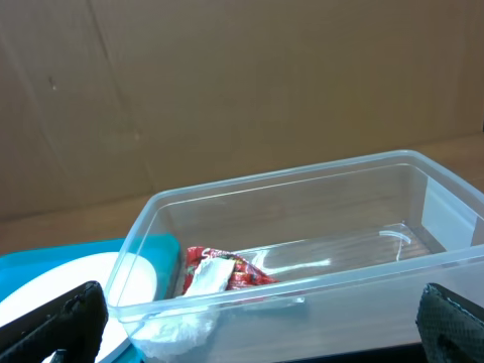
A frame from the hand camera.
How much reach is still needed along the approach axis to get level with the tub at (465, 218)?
189 millimetres
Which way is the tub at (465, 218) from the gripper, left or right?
Right
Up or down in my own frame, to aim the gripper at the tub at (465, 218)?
Down
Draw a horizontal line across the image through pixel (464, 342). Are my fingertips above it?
Yes
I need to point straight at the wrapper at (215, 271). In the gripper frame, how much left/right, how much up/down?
Left by 47 millimetres and down by 152 millimetres
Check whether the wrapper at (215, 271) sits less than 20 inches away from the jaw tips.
Yes
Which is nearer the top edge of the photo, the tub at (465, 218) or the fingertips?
The tub at (465, 218)
